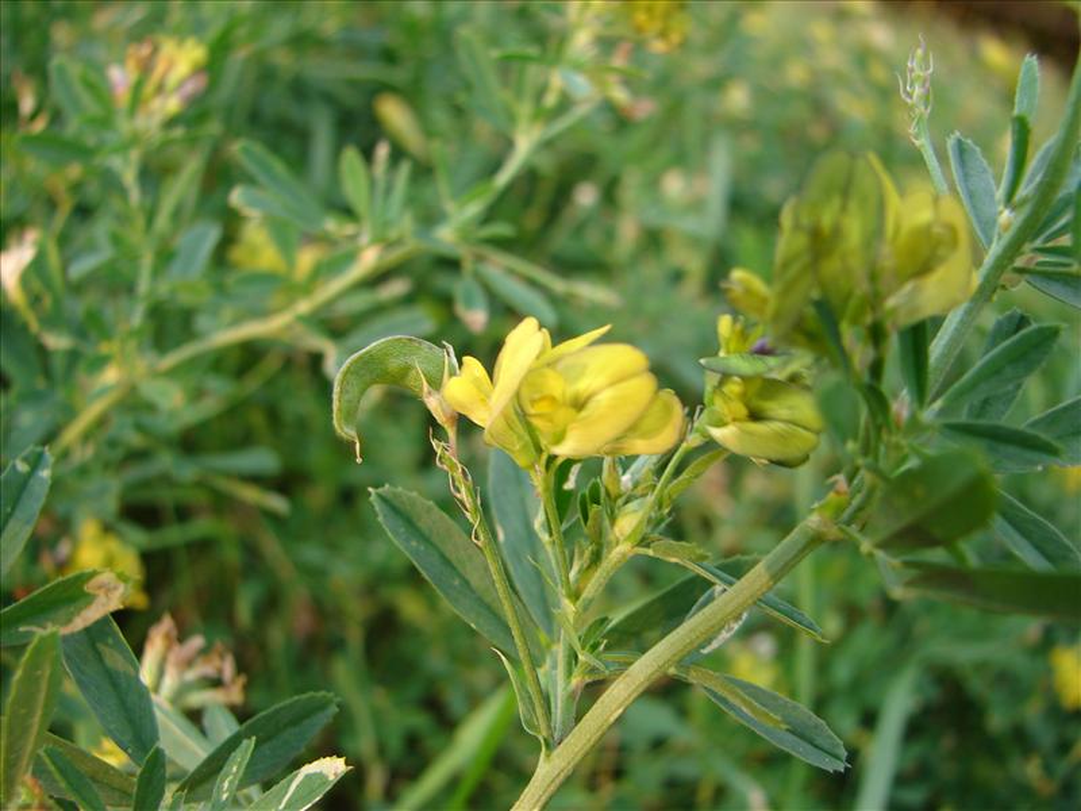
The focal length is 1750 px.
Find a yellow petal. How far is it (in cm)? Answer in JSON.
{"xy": [766, 441], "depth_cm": 12.2}
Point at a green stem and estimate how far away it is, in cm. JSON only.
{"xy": [514, 623], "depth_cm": 12.8}
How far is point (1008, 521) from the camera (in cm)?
13.2
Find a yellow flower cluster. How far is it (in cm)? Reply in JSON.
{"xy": [566, 399], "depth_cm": 12.3}
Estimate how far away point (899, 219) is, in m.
0.115
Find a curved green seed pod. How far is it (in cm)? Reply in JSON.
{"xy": [387, 371], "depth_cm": 13.1}
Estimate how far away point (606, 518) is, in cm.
13.4
